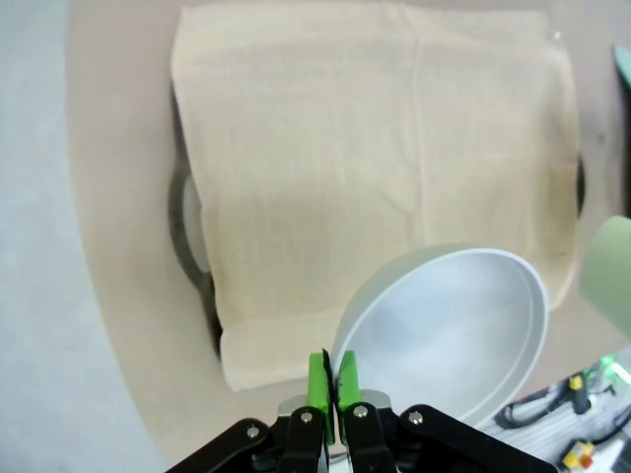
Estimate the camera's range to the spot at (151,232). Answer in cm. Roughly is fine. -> 29 centimeters.
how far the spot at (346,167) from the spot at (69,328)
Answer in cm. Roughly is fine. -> Approximately 32 centimeters.
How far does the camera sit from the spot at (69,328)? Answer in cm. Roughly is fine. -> Around 31 centimeters.
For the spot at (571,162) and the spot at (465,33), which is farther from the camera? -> My answer is the spot at (571,162).
